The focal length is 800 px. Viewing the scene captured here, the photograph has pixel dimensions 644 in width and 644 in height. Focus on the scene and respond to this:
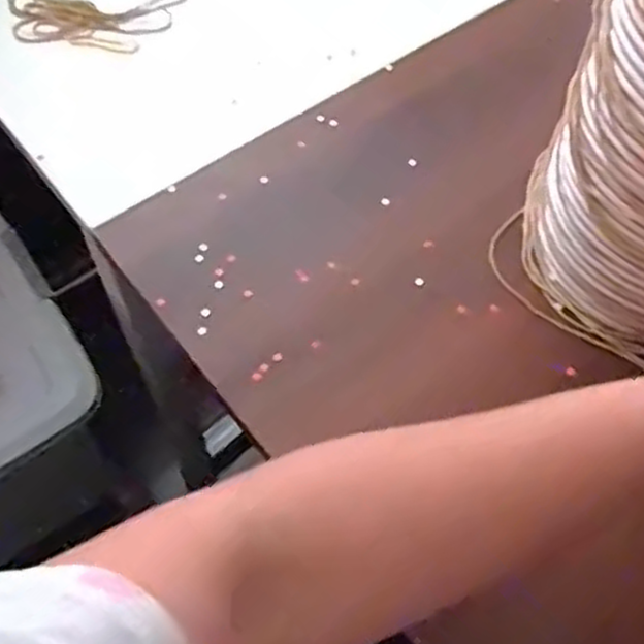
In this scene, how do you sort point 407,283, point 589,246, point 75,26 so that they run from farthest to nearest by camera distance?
point 75,26, point 407,283, point 589,246

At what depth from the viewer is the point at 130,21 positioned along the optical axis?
24.97 inches

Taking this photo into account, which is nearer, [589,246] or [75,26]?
[589,246]

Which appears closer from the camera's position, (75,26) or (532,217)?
(532,217)

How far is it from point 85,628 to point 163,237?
0.986ft

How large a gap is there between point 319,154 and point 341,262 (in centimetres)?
9.5

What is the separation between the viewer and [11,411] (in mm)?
917

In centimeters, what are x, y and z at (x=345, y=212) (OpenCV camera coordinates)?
(1.7, -7.7, 54.4)

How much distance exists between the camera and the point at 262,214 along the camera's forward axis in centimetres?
54.0

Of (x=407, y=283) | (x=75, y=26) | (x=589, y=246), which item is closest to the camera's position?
(x=589, y=246)

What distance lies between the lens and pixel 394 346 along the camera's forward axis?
511mm

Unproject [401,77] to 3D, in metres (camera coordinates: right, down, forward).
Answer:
(0.063, -0.192, 0.610)

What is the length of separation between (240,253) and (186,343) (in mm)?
71

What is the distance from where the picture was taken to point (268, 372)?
490 millimetres

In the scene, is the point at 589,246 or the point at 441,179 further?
the point at 441,179

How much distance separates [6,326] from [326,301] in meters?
0.610

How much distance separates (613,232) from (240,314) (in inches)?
9.00

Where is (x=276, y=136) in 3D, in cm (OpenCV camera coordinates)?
(-3.3, -13.6, 57.3)

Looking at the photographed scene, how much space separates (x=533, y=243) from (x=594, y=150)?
112 millimetres

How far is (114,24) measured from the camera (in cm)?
63.0

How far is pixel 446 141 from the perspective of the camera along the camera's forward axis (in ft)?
1.886

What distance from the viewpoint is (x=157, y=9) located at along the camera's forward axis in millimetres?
643

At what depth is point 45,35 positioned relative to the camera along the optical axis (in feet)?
2.049
